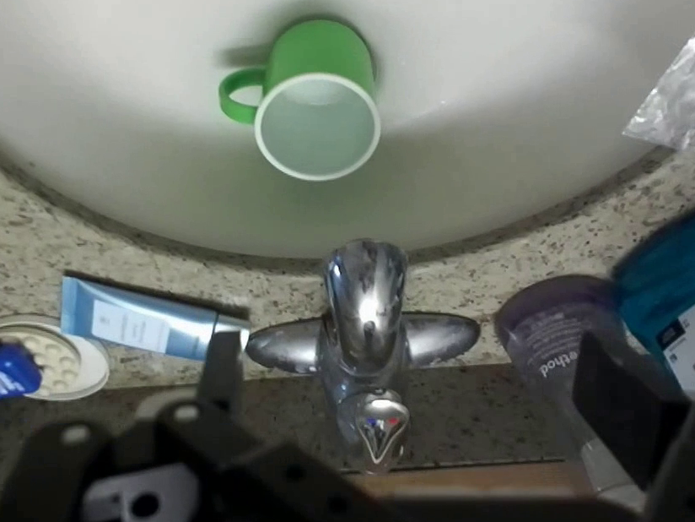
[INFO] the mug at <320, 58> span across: 9.0 centimetres
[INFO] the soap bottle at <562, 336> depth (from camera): 36.9 centimetres
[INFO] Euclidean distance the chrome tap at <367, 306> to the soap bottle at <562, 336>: 14.4 centimetres
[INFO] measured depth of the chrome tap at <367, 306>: 29.8 centimetres
